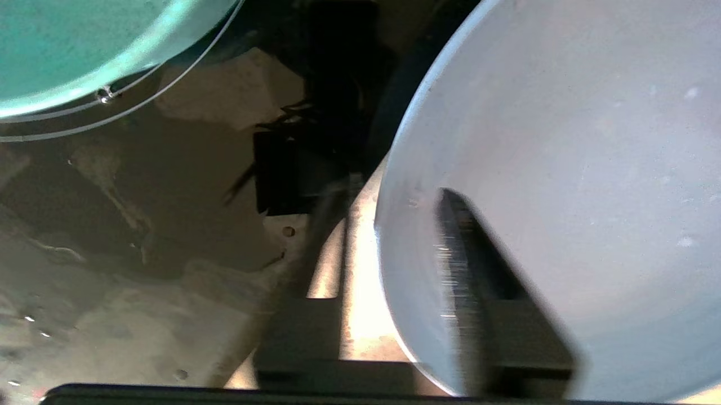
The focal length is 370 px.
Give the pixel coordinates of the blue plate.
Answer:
(563,141)

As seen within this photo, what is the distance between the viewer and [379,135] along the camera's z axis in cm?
13.8

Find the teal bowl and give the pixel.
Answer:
[74,45]
